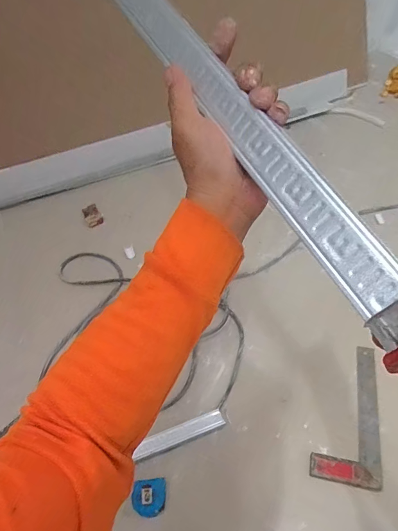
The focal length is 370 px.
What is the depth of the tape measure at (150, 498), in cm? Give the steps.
Opposite edges: (148, 479), (148, 518)
True size ~ 6.8 cm
Size in the image = 518 - 479 = 39 px
Distance = focal length * true size / size in the image = 370 * 6.8 / 39 = 64.5 cm
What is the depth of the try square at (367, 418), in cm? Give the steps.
Opposite edges: (360, 346), (360, 489)
True size ~ 28.5 cm
Size in the image = 489 - 346 = 143 px
Distance = focal length * true size / size in the image = 370 * 28.5 / 143 = 73.7 cm
